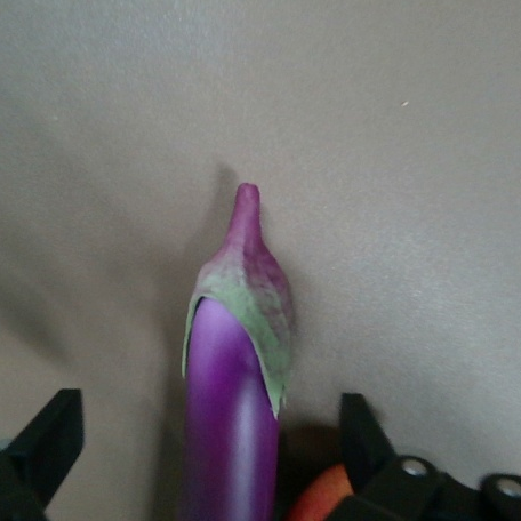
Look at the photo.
The apple: how far above or below the gripper axis, as the wrist camera sees it in millimeters?

30 millimeters down

Distance of the apple from the lens in millimeters?

170 millimeters

Is the apple rightward of where the gripper currently is?

yep

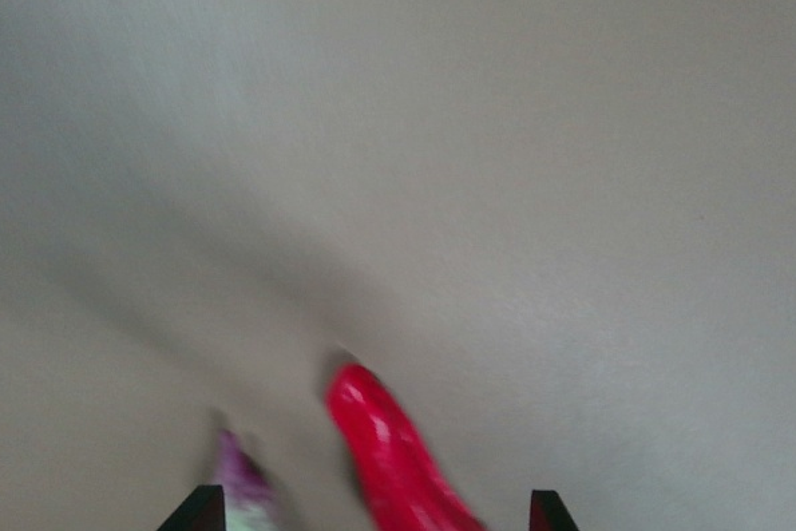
The red chili pepper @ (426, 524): how far above or below the gripper axis, as the wrist camera sees it in millimeters?

36 millimeters down

Distance of the red chili pepper from the lens in millimeters?

238 millimeters

Is the red chili pepper rightward of where the gripper currently is?

yep

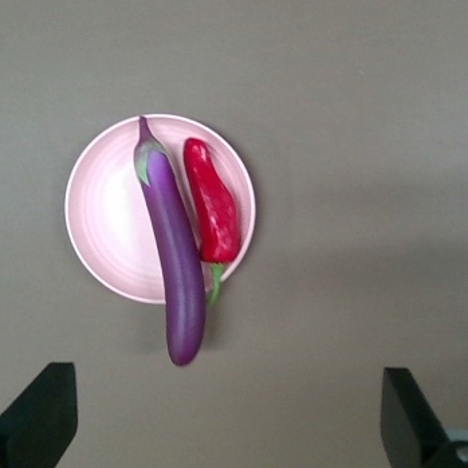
The red chili pepper: how far above or below the gripper axis, as the wrist camera sees it in millimeters?

35 millimeters up

Distance of the red chili pepper from the lens in millimeters?

530 millimeters

Is the eggplant rightward of where the gripper currently is?

nope

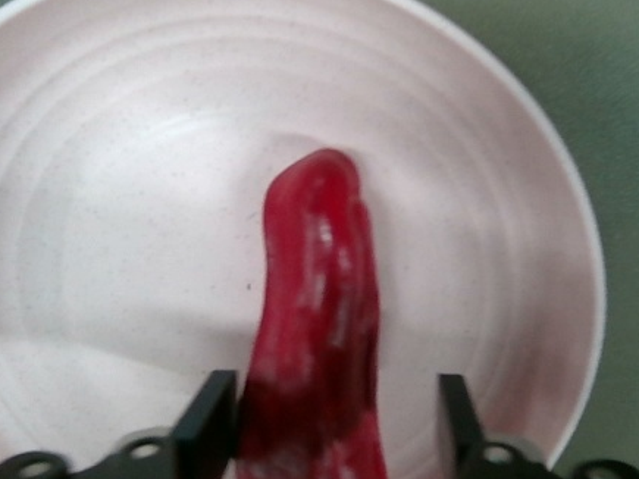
Distance of the red chili pepper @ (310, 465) from the lens in millimeters?

144 millimeters

